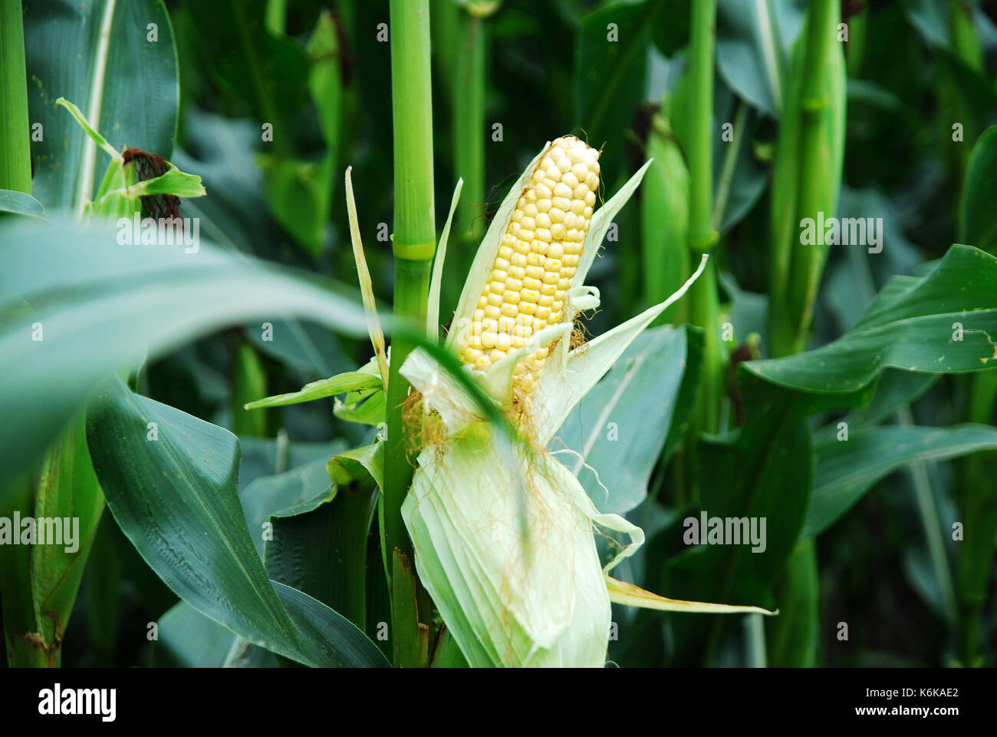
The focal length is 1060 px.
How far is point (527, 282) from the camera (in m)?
0.452
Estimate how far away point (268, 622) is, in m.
0.461
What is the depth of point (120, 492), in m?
0.454
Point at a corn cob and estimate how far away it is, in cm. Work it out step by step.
Location: (537, 258)
Opposite edges: (485, 369), (582, 142)
Size in the image = √((582 - 485)² + (369 - 142)²) = 247 px
Actual size ≈ 10.5 cm
Distance from the camera = focal length · actual size / size in the image = 1060 · 10.5 / 247 = 45.1 cm
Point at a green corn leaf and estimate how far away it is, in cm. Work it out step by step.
Location: (205, 530)
Opposite edges: (96, 401), (323, 665)
Size in the image = √((323 - 96)² + (665 - 401)²) = 348 px
Actual size ≈ 15.2 cm
Distance from the camera = focal length · actual size / size in the image = 1060 · 15.2 / 348 = 46.3 cm
